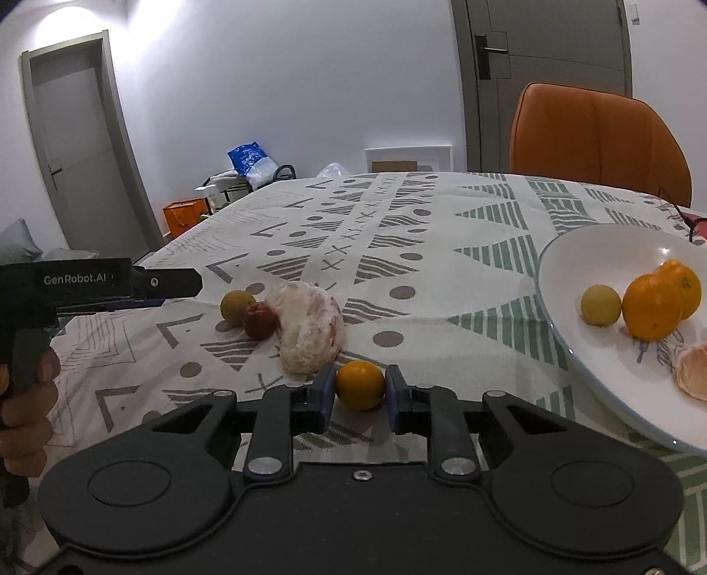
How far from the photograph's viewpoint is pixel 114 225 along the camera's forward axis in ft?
6.740

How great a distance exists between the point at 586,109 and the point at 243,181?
1.855 meters

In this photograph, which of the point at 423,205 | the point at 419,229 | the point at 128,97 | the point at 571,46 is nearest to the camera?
the point at 419,229

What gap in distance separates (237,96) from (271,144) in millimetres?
411

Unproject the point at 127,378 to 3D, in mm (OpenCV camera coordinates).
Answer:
(-178, 66, 197)

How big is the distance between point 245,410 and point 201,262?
0.293 metres

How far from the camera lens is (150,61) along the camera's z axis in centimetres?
164.7

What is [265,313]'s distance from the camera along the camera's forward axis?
21.9 centimetres

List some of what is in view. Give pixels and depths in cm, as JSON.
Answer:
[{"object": "white plate", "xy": [548, 283], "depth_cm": 16.8}, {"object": "small orange", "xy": [360, 384], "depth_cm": 12.5}, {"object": "yellow-green fruit", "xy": [237, 305], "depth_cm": 22.9}, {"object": "orange chair", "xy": [597, 142], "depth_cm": 55.2}, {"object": "small red fruit", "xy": [261, 321], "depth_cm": 21.7}, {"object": "yellow fruit", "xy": [601, 305], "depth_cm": 16.1}]

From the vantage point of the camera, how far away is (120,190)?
2.059 m

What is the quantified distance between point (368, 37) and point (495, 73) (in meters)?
0.654

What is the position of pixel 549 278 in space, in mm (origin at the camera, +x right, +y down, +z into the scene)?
(111, -8, 174)

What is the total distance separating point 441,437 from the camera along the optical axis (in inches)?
2.70

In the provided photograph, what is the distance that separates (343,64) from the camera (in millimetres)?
1438

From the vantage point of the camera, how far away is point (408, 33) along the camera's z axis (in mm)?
1243

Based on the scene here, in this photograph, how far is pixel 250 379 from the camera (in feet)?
0.624

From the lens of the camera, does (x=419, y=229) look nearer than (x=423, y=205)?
Yes

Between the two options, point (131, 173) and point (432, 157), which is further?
point (131, 173)
